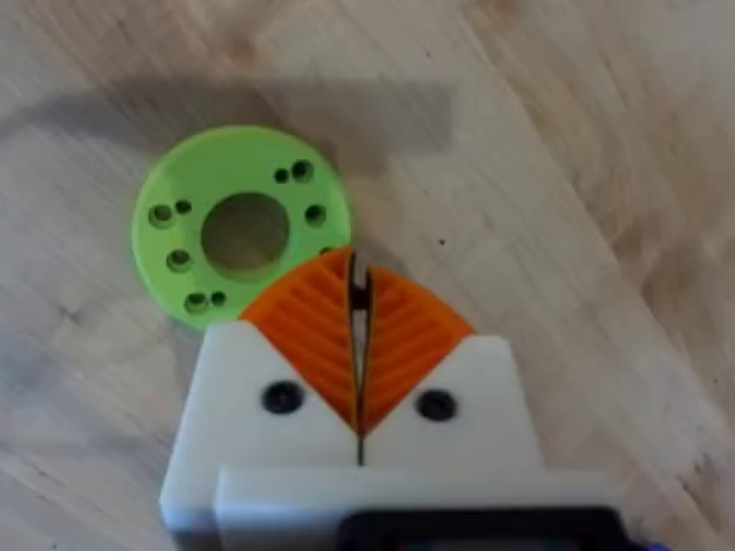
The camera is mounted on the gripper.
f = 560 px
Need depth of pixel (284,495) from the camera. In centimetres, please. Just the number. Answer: 11.0
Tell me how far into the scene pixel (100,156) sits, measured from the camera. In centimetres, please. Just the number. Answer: 21.3
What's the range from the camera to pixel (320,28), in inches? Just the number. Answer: 8.9
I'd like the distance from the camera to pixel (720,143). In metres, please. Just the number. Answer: 0.308
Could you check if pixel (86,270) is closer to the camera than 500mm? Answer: yes
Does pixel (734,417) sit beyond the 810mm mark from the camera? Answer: no
